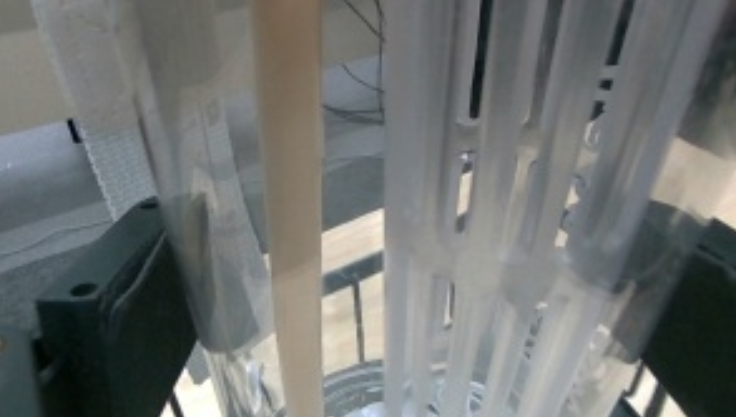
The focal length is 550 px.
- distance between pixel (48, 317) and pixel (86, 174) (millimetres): 1969
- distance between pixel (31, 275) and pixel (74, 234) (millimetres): 172
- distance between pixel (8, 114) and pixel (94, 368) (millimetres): 1558
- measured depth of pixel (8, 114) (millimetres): 1336
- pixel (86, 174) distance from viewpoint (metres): 1.81
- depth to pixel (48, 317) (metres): 0.07
